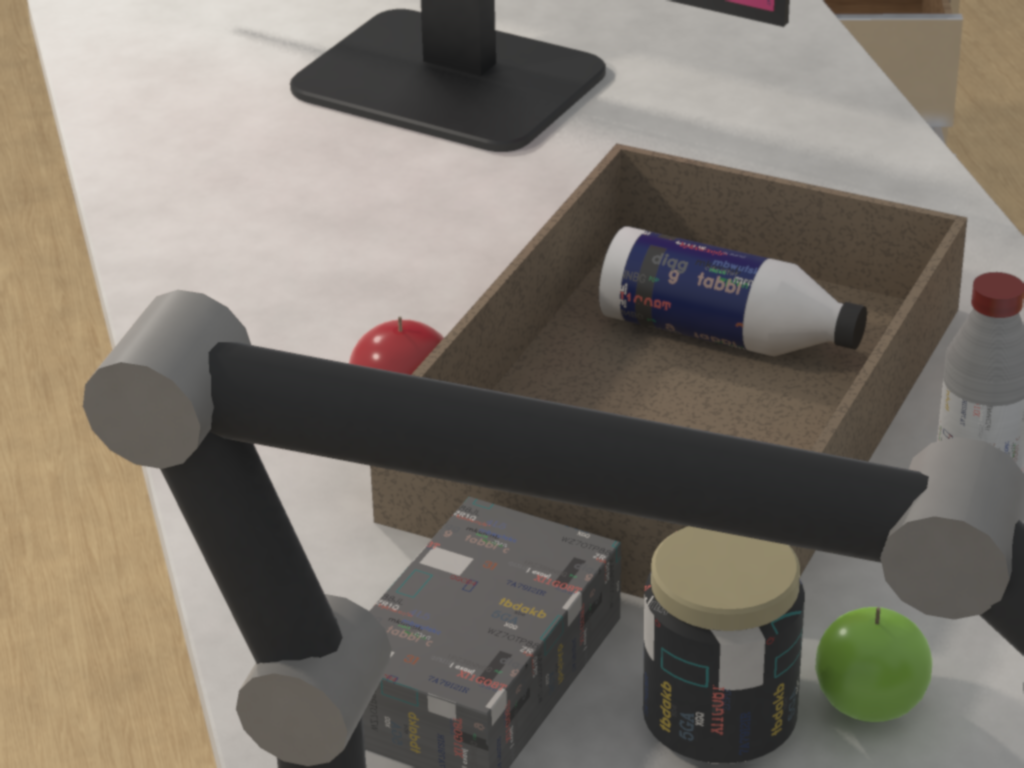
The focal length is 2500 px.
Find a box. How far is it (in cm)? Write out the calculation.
Position in the image: (488, 636)
Edge pixels: (399, 576), (560, 696)
Size in pixels = √((560 - 399)² + (696 - 576)²) = 201 px
Actual size ≈ 11.3 cm
Distance = focal length × actual size / size in pixels = 2500 × 11.3 / 201 = 140.5 cm
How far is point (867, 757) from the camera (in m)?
1.37
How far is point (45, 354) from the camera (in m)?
3.20
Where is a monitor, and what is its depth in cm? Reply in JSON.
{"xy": [467, 72], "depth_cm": 202.8}
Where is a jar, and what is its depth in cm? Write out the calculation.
Position in the image: (722, 645)
Edge pixels: (644, 641), (801, 651)
Size in pixels = √((801 - 644)² + (651 - 641)²) = 157 px
Actual size ≈ 8.4 cm
Distance = focal length × actual size / size in pixels = 2500 × 8.4 / 157 = 133.8 cm
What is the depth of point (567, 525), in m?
1.49
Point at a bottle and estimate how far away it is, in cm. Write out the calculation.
Position in the image: (722, 295)
Edge pixels: (603, 268), (864, 328)
Size in pixels = √((864 - 603)² + (328 - 268)²) = 268 px
Actual size ≈ 18.1 cm
Distance = focal length × actual size / size in pixels = 2500 × 18.1 / 268 = 168.8 cm
